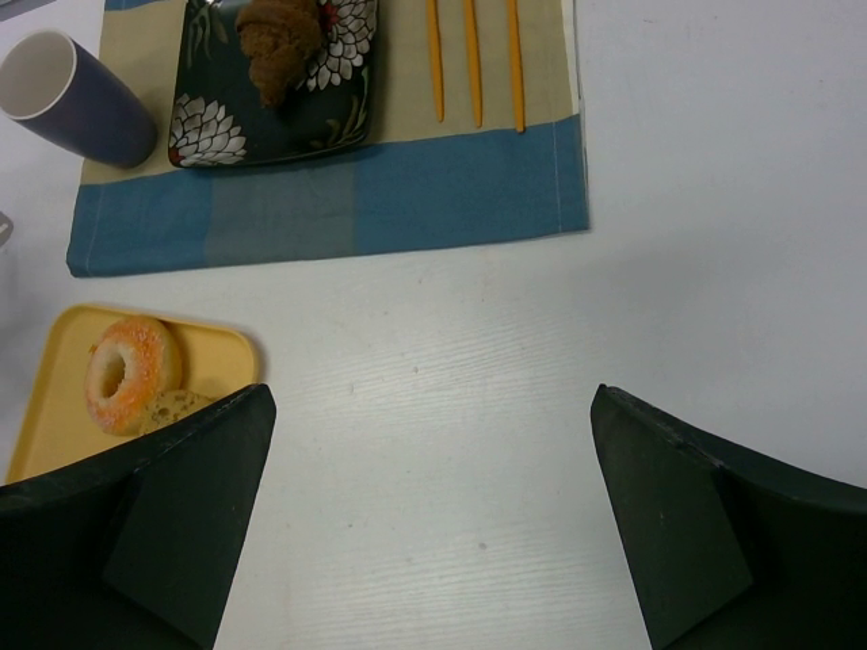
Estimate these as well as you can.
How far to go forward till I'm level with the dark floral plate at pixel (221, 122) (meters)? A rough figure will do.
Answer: 0.36 meters
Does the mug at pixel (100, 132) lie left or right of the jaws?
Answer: left
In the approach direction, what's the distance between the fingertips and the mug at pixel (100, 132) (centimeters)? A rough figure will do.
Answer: 33 centimeters
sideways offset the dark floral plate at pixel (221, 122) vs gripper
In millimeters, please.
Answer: left 188 millimeters
